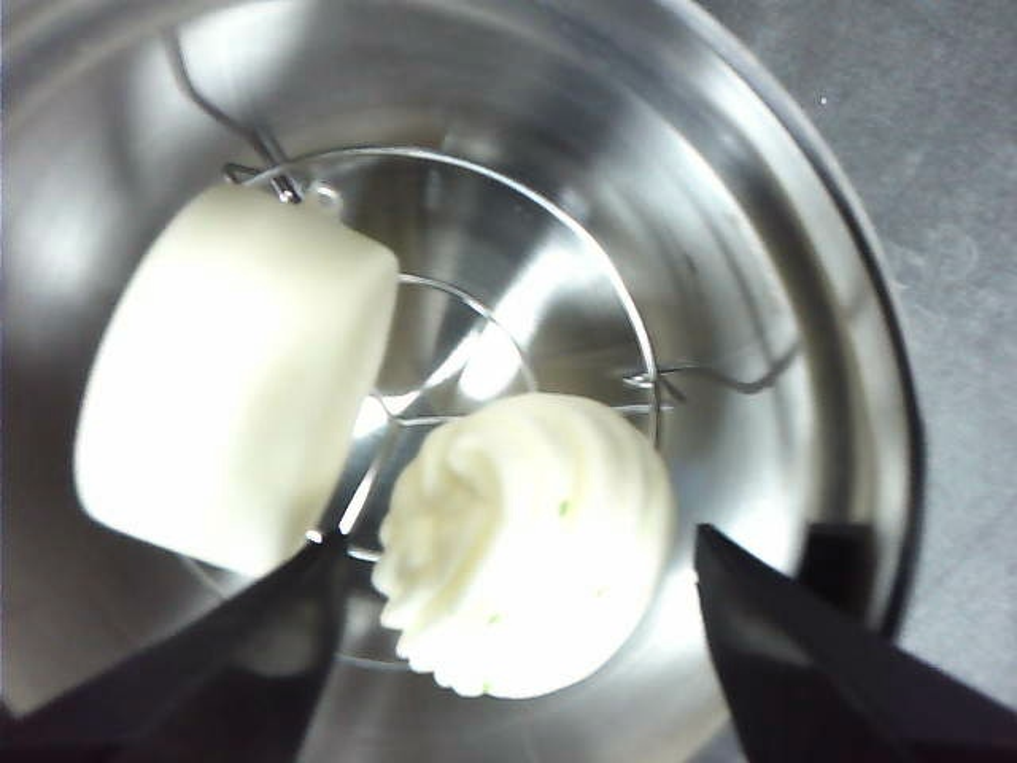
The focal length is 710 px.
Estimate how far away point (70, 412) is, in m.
0.126
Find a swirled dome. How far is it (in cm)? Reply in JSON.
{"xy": [525, 541], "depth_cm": 11.5}
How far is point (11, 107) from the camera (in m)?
0.160
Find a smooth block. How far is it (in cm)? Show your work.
Position in the image: (231, 391)
Edge pixels: (166, 548), (297, 207)
Size in the image = √((297 - 166)² + (548 - 207)²) = 365 px
Physical size ≈ 5.6 cm
Distance = focal length × physical size / size in the image = 710 × 5.6 / 365 = 10.9 cm
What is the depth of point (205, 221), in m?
0.105
